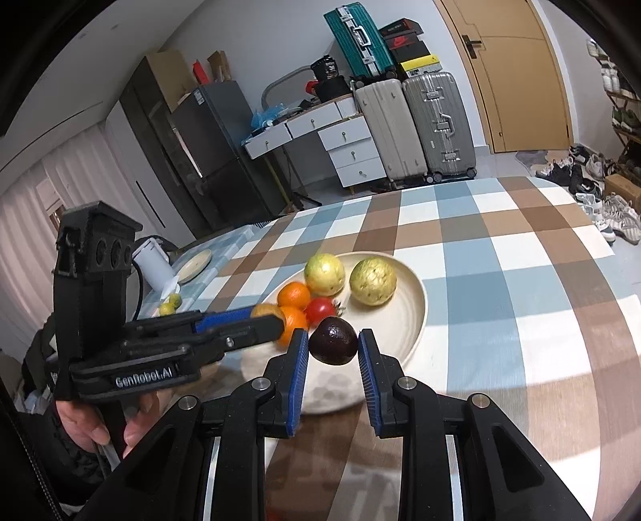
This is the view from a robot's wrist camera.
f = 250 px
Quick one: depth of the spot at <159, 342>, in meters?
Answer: Roughly 0.10m from the viewpoint.
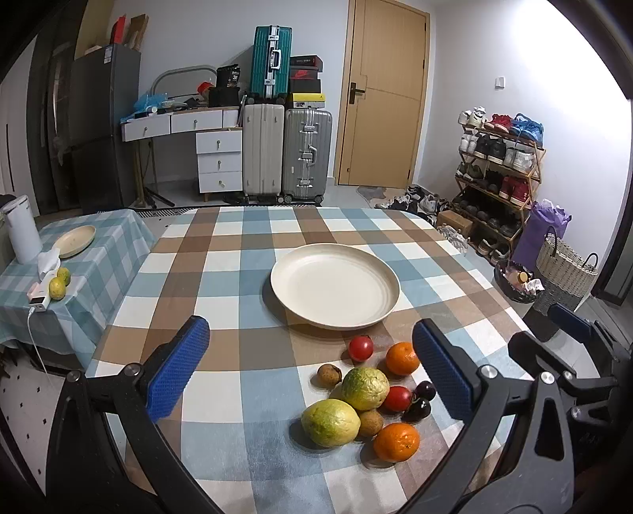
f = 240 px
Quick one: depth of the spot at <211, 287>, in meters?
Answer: Roughly 0.36m from the viewpoint.
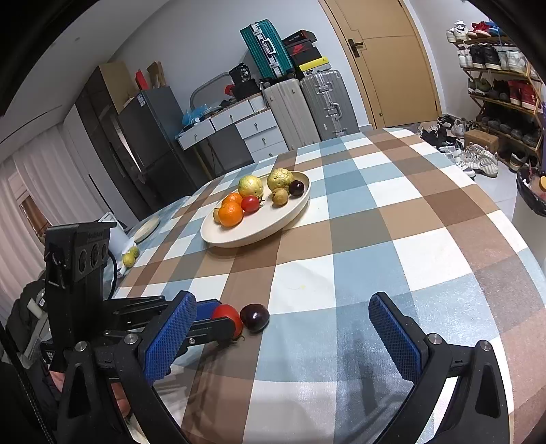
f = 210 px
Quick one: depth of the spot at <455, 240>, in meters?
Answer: Roughly 0.16m from the viewpoint.
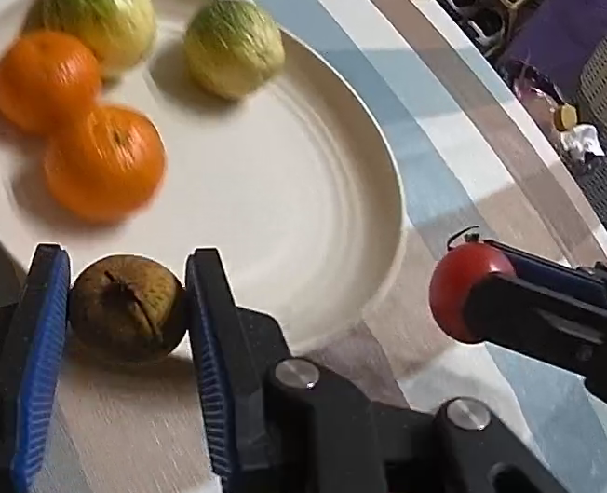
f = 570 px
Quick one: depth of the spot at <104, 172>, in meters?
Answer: Roughly 0.18m from the viewpoint.
